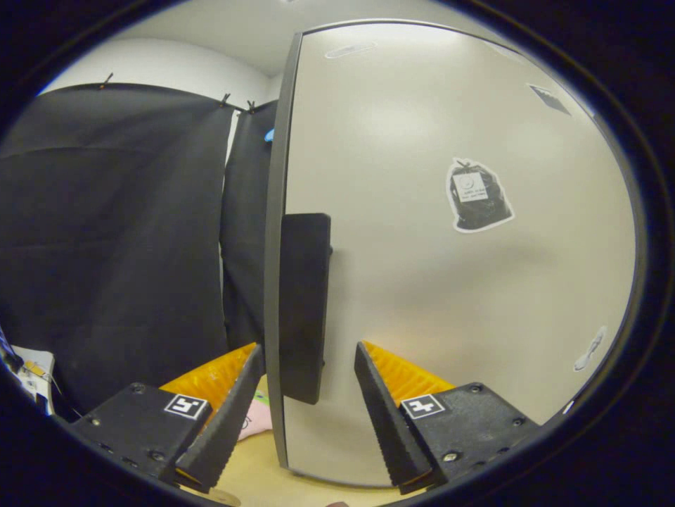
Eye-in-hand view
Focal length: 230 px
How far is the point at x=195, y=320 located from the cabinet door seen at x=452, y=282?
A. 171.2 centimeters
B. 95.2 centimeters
B
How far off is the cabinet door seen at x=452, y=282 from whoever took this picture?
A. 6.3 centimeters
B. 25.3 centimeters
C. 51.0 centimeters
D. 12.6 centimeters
D
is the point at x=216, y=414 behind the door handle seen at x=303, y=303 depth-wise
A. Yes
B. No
B
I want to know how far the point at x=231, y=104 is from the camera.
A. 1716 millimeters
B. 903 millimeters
B
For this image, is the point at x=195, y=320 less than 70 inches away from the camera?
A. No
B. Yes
B
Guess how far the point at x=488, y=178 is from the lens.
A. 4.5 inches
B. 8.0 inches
A
